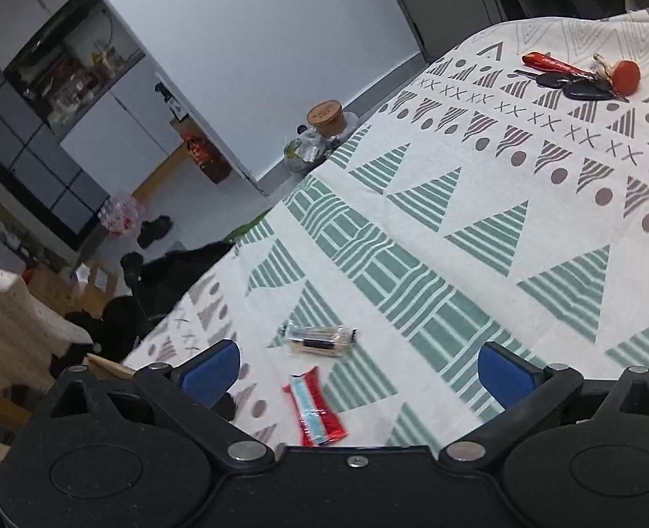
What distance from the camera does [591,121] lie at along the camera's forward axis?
0.889 feet

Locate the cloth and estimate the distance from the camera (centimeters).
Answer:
(577, 79), 29.8 centimeters

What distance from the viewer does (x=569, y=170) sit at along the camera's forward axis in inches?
10.21

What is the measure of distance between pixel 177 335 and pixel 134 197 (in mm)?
2264

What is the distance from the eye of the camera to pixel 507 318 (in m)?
0.23

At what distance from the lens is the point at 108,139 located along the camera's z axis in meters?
2.05

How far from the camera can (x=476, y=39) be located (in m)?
0.45

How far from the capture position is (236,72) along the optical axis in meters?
1.16

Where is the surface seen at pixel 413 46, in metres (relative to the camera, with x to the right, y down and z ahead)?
(0.368, -0.941, 1.384)

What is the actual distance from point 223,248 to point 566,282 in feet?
3.50

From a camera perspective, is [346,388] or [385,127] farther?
[385,127]

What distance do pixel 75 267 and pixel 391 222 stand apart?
3.01m

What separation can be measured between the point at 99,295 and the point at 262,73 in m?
1.29

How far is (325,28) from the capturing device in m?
1.20

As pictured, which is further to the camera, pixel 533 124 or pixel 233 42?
pixel 233 42

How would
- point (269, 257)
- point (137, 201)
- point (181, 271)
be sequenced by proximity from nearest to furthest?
point (269, 257) < point (181, 271) < point (137, 201)

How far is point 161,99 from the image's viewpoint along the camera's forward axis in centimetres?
209.4

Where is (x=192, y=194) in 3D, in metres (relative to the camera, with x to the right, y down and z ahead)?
(-0.708, -0.363, 1.875)
